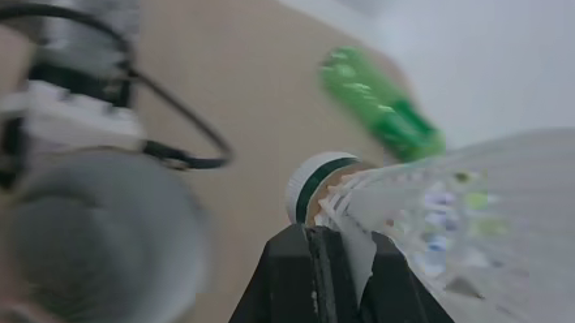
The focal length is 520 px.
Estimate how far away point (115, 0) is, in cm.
29.8
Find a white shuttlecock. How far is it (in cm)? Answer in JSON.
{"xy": [511, 259], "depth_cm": 12.5}
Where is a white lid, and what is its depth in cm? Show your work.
Location: (303, 182)
Edge pixels: (287, 210), (338, 152)
Size in the image = √((338 - 287)² + (210 - 152)²) = 77 px
Physical size ≈ 1.8 cm
Depth = focal length × physical size / size in the image = 520 × 1.8 / 77 = 12.2 cm
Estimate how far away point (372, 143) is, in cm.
66.2
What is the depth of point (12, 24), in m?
0.288
